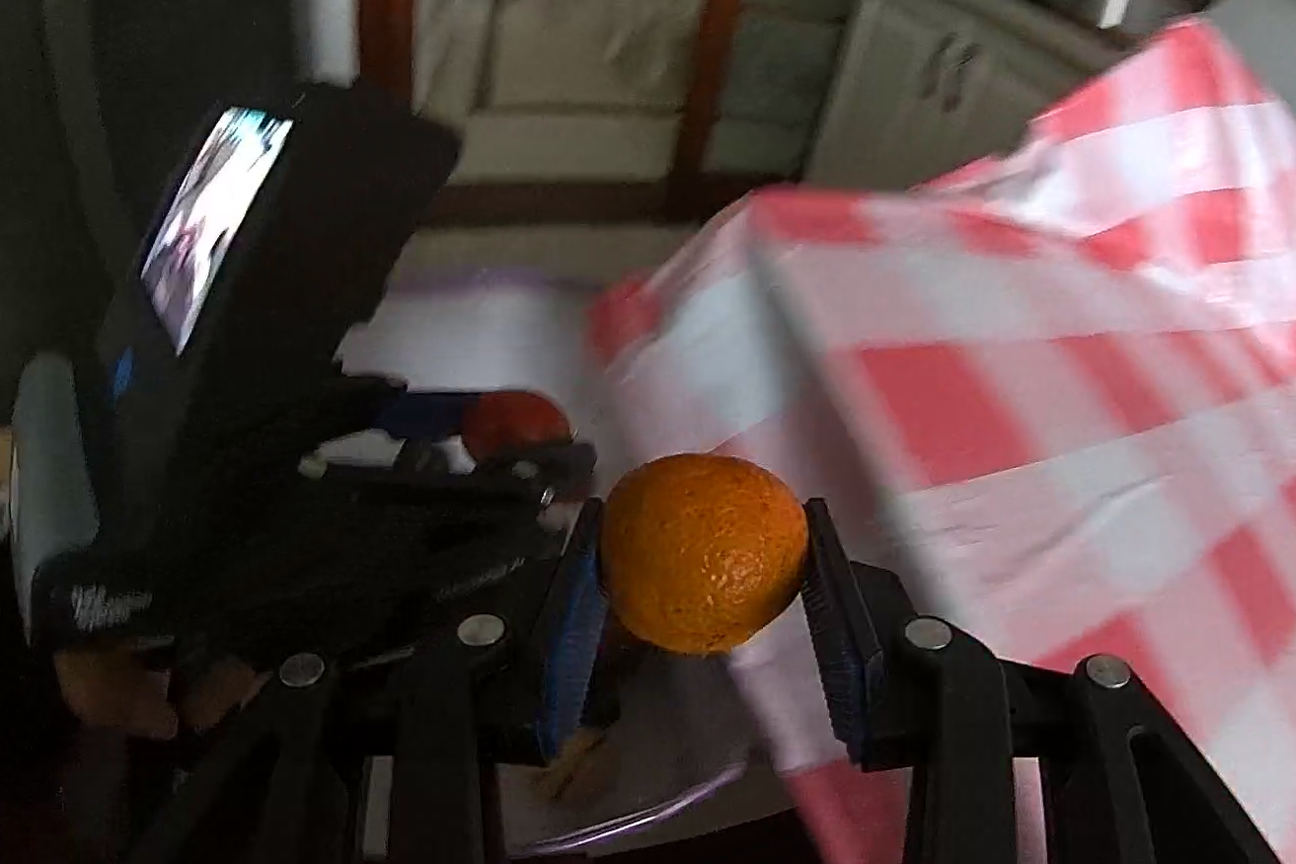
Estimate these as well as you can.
The real width of the orange seen at <702, 539> is roughly 0.036 m.
The orange seen at <702, 539> appears at a camera distance of 0.100 m.
